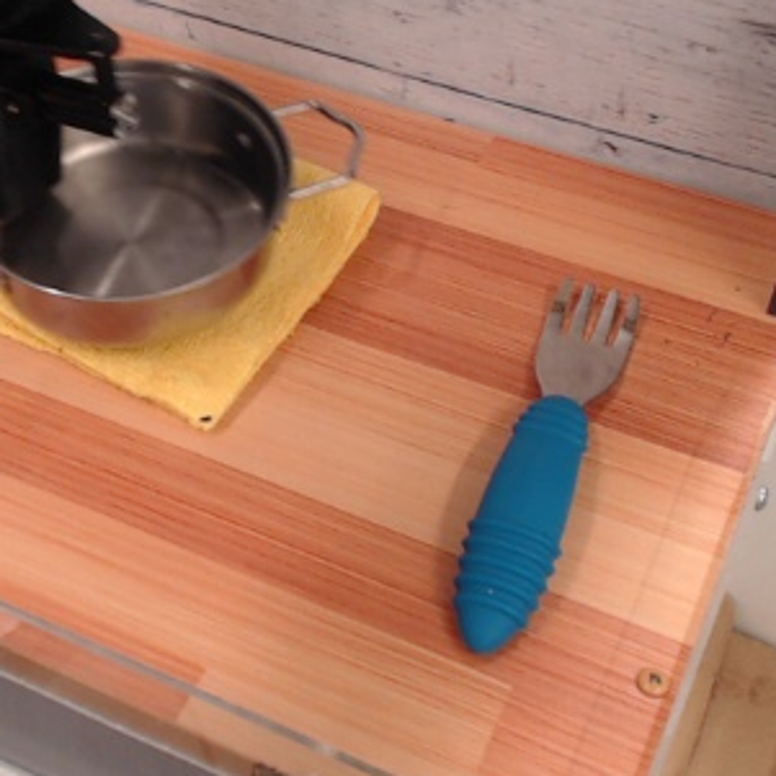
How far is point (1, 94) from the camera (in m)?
0.452
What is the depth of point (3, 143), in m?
0.463
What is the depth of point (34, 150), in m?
0.484
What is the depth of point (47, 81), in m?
0.456
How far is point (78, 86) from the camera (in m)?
0.451
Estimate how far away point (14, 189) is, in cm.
47.5
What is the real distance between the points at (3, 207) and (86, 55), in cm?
7.0
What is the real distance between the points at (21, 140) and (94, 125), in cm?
2.7
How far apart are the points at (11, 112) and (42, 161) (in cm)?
3.5
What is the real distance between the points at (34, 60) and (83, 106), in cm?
2.4
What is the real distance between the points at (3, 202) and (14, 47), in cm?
4.9
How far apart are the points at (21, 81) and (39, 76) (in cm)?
0.6
